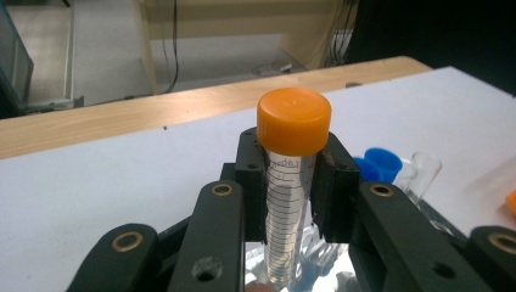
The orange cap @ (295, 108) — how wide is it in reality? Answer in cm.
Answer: 2.4
